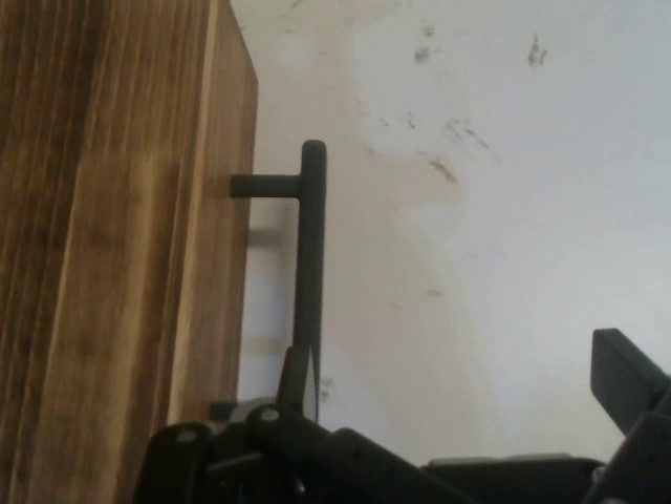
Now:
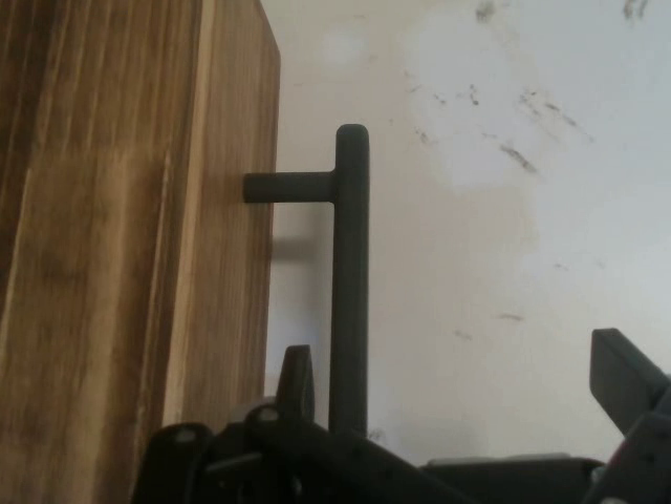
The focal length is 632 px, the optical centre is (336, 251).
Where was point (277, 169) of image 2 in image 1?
[254, 170]
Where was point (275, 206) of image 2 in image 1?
[252, 200]
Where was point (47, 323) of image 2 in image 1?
[95, 275]
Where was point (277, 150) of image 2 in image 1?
[254, 155]
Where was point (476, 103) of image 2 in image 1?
[413, 127]
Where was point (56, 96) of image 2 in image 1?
[99, 112]
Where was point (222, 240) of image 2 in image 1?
[215, 224]
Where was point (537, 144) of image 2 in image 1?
[458, 161]
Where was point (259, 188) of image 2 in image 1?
[242, 186]
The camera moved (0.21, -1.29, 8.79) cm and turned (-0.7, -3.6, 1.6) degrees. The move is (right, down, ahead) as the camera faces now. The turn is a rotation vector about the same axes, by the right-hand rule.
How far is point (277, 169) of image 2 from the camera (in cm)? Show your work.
Same point in image 1: (254, 170)
Lens distortion: small
Corrected for the turn = (254, 170) rotated by (0.7, 3.6, -1.6) degrees = (292, 164)
Parallax in x = 292 - 277 = 15 px
Pixels from centre = 292 - 336 = -44 px
Depth = (focal length * move right - pixels from centre * move ahead) / parallax = (632 * 0.21 - (-44) * 8.79) / 15 = (132.72 - (-386.76)) / 15 = 519.48 / 15 = 34.6 cm
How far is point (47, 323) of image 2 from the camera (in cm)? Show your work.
Same point in image 1: (95, 275)
Lens distortion: small
Corrected for the turn = (95, 275) rotated by (0.7, 3.6, -1.6) degrees = (140, 273)
Parallax in x = 140 - 47 = 93 px
Pixels from centre = 140 - 336 = -196 px
Depth = (focal length * move right - pixels from centre * move ahead) / parallax = (632 * 0.21 - (-196) * 8.79) / 93 = (132.72 - (-1722.84)) / 93 = 1855.56 / 93 = 20.0 cm
